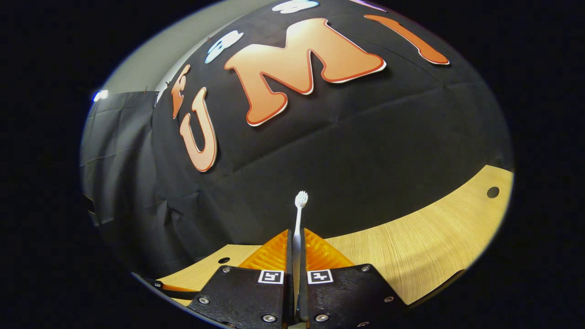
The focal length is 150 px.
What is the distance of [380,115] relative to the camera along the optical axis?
232 mm

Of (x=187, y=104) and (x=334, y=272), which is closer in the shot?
(x=334, y=272)

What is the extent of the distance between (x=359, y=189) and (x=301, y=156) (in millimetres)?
150

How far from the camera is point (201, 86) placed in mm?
384

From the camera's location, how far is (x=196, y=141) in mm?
427

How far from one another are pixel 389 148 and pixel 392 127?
0.155 feet

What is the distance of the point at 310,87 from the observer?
0.857 ft

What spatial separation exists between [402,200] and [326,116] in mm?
268

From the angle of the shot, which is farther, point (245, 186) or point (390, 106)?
point (245, 186)

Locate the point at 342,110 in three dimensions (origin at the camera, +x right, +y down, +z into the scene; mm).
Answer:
(96, -128, 255)

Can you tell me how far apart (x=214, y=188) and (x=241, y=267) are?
42.8 cm

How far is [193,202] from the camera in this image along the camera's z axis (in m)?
0.48

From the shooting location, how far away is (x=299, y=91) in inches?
10.64

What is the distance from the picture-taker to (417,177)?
23.2cm

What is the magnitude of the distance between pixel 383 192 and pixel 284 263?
10.78 inches

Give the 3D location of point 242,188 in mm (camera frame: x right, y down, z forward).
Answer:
(-140, 62, 385)

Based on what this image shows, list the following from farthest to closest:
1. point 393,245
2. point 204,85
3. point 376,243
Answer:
1. point 204,85
2. point 376,243
3. point 393,245

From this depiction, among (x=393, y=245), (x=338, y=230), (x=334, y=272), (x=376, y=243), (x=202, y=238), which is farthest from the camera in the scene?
(x=202, y=238)

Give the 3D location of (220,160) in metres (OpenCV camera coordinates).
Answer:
(-0.215, -0.026, 0.394)

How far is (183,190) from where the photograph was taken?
48.7 cm

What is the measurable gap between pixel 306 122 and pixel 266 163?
143 millimetres

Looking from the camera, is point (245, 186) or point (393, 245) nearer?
point (393, 245)

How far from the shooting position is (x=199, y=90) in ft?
1.28
